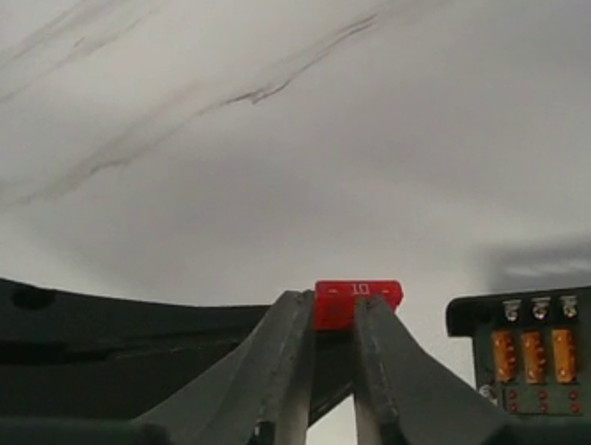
distance camera to pixel column 407, row 291: 338 millimeters
distance camera to pixel column 2, row 91: 655 millimeters
distance camera to pixel column 441, row 25: 332 millimeters
distance camera to pixel column 457, row 401: 86 millimeters
distance camera to pixel column 2, row 383: 151 millimeters
distance camera to pixel column 115, row 390: 153 millimeters
